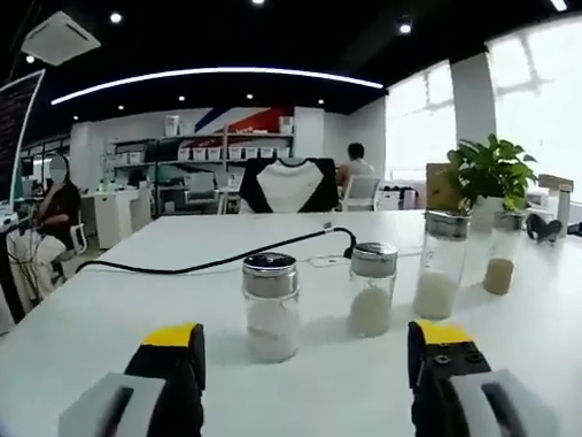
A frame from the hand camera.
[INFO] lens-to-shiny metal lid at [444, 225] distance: 22.5 cm
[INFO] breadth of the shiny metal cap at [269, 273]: 3.9 cm
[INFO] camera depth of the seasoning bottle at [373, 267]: 20.9 cm
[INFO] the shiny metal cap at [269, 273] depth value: 16.8 cm
